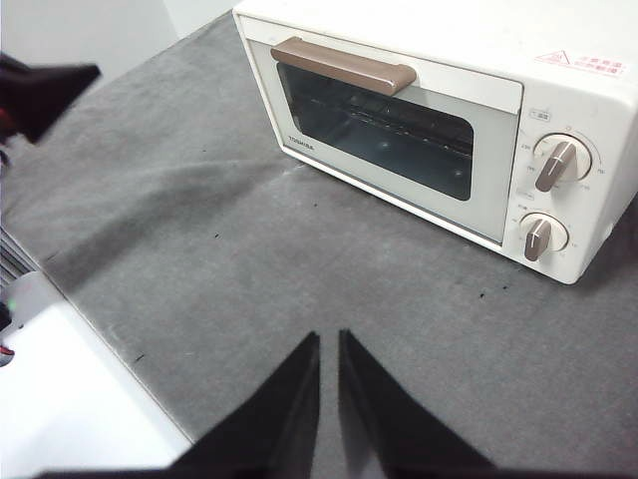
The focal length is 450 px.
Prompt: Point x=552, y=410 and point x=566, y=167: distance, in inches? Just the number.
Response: 7.2

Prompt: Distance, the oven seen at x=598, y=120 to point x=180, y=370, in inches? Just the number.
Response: 15.1

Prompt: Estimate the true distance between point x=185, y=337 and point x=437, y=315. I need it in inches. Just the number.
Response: 9.5

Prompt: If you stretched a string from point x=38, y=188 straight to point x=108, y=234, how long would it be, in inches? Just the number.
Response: 7.2

